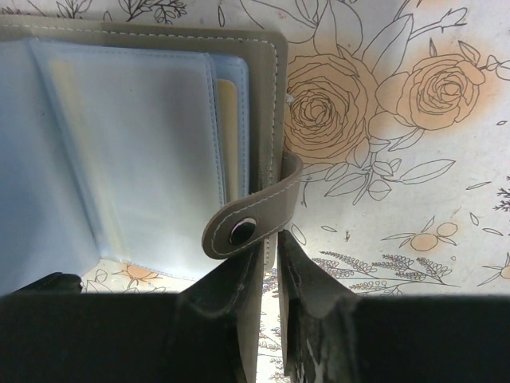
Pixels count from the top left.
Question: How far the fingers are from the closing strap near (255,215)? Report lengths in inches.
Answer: Estimated at 1.7 inches.

